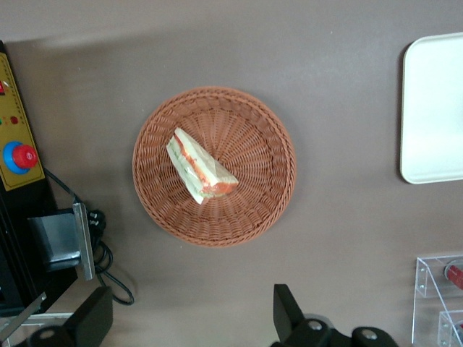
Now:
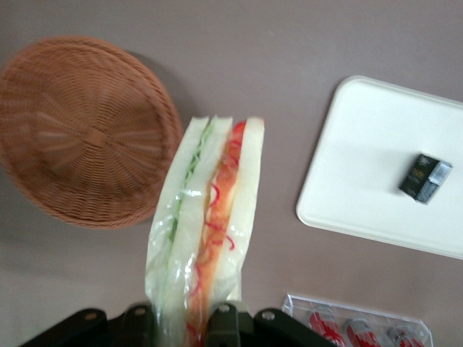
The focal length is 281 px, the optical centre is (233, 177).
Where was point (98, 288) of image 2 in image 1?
[242, 303]
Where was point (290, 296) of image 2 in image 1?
[421, 259]
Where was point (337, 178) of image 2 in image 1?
[429, 132]
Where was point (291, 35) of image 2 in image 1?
[349, 27]
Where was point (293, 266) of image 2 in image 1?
[414, 228]
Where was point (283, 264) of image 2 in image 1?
[403, 229]
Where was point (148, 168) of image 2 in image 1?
[262, 179]
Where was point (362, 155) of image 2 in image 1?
[446, 103]
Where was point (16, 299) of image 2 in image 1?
[175, 334]
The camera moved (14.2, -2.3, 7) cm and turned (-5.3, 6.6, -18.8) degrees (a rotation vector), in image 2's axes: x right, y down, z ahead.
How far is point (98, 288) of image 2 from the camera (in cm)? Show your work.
Match in image 1: (242, 303)
Lens distortion: small
With the camera's turn undone = (242, 303) rotated by (5.3, -6.6, 18.8) degrees = (174, 266)
Parallax in x = 174 - 98 = 76 px
Pixels from centre = 174 - 233 = -59 px
Depth = (focal length × move right - pixels from centre × move ahead) / parallax = (281 × 14.2 - (-59) × 7) / 76 = (3990.2 - (-413)) / 76 = 4403.2 / 76 = 57.9 cm
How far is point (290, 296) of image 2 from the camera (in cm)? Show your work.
Match in image 1: (421, 259)
Lens distortion: small
With the camera's turn undone = (421, 259) rotated by (5.3, -6.6, 18.8) degrees = (345, 274)
Parallax in x = 345 - 290 = 55 px
Pixels from centre = 345 - 233 = 112 px
Depth = (focal length × move right - pixels from centre × move ahead) / parallax = (281 × 14.2 - 112 × 7) / 55 = (3990.2 - 784) / 55 = 3206.2 / 55 = 58.3 cm
